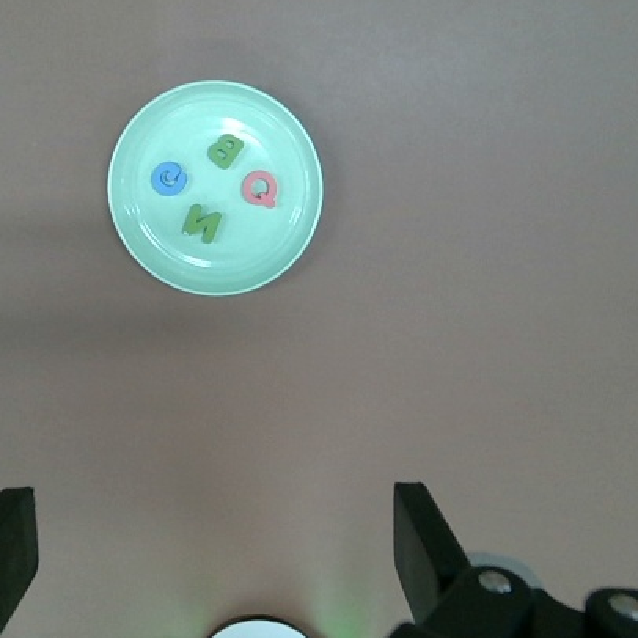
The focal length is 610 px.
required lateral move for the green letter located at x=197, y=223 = left
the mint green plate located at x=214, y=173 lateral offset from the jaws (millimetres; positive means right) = -24
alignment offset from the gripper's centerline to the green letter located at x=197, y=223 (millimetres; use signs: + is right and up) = (-41, 59)
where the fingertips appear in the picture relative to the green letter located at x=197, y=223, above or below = below
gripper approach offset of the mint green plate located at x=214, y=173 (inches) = 17
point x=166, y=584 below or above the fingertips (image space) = below
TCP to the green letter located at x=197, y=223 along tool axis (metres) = 0.43
